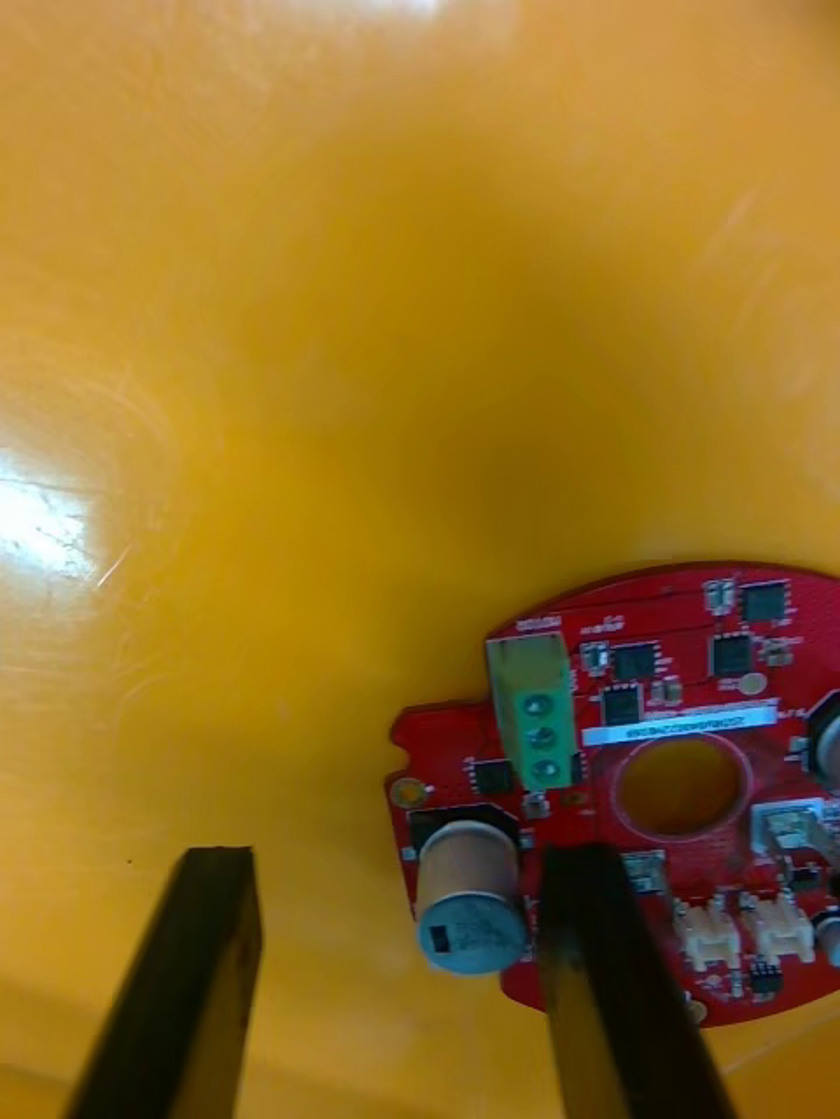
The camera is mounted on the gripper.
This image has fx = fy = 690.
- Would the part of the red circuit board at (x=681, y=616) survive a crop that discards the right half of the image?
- No
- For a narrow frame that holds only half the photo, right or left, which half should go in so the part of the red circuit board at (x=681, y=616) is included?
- Right
